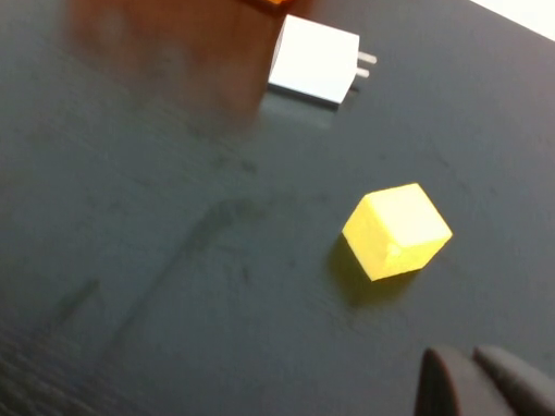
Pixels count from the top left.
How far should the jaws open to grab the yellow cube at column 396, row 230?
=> Just about 5.0 centimetres.
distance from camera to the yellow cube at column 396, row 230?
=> The yellow cube at column 396, row 230 sits about 35.0 centimetres away.
